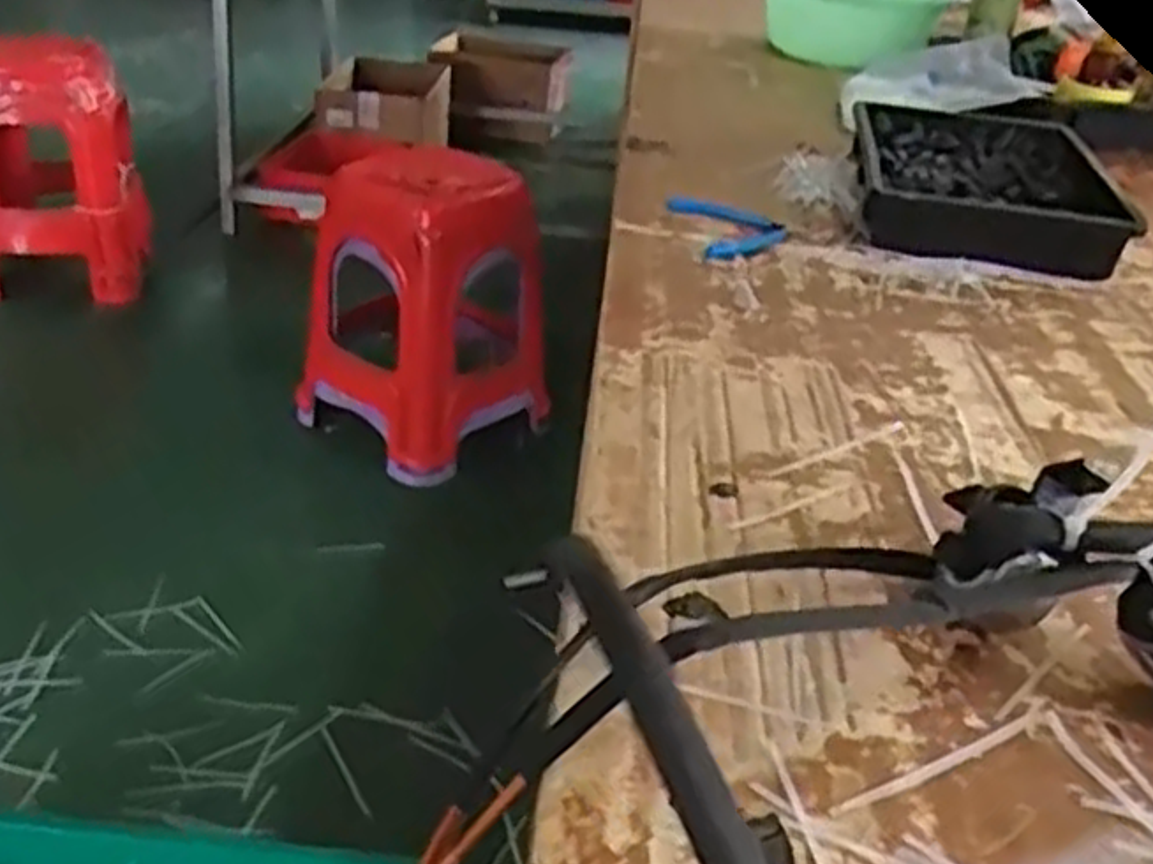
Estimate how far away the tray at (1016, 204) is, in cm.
120.5
